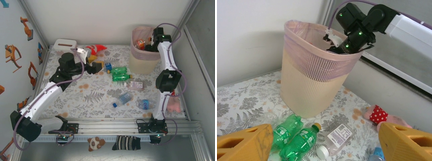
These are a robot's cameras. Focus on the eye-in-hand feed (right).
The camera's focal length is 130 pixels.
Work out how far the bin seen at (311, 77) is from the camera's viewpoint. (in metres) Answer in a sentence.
From the lens, the bin seen at (311, 77) is about 0.40 metres away.
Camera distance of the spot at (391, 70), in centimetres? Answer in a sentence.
Seen from the camera, the spot at (391, 70) lies at a depth of 72 centimetres.
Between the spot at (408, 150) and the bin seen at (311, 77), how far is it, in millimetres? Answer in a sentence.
From the bin seen at (311, 77) to the spot at (408, 150) it is 349 millimetres.
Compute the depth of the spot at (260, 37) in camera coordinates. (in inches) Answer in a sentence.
The camera sees the spot at (260, 37) at a depth of 23 inches.
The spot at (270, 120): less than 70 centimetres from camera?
yes
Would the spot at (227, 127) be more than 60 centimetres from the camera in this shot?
no
